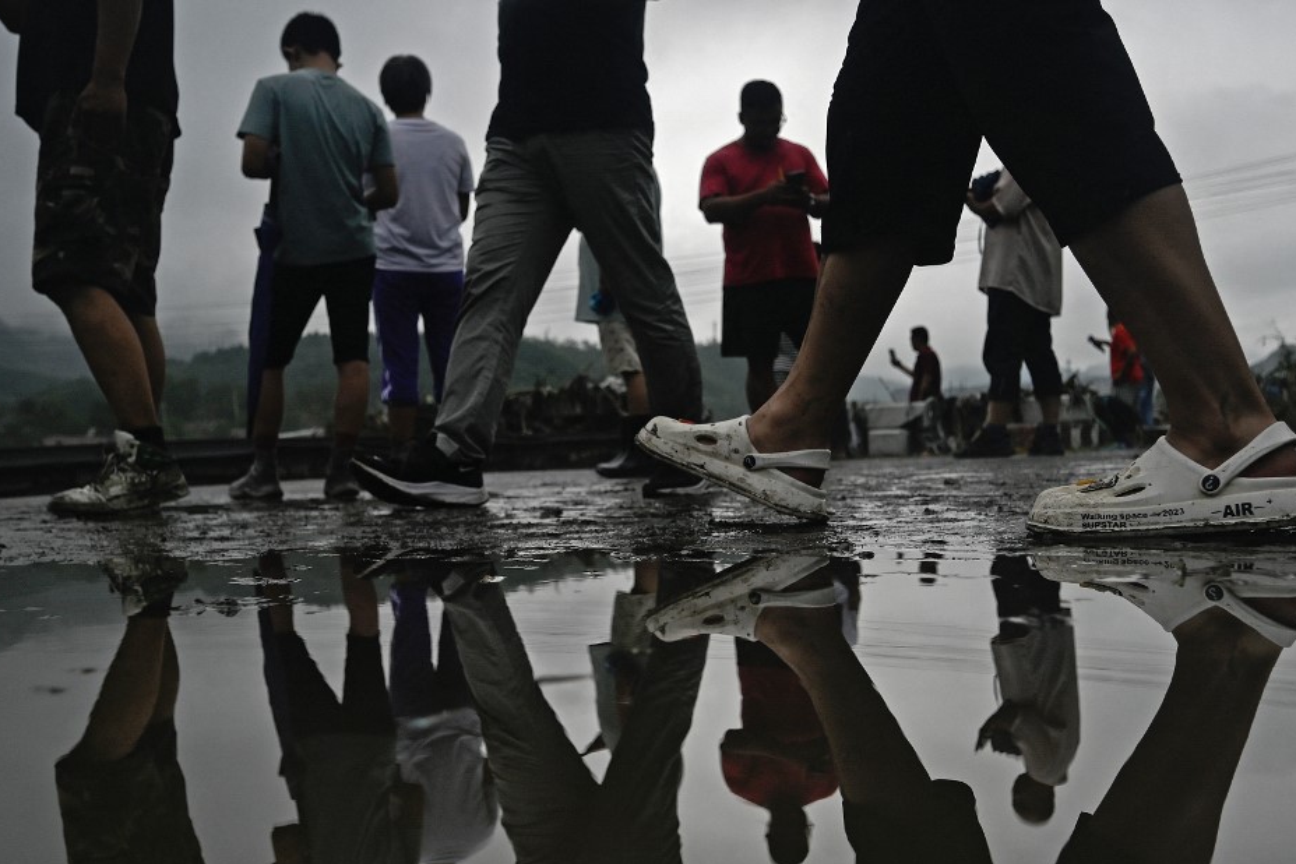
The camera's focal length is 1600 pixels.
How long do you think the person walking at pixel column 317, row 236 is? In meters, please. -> 1.42 m
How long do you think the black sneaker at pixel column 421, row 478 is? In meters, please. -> 0.32 m
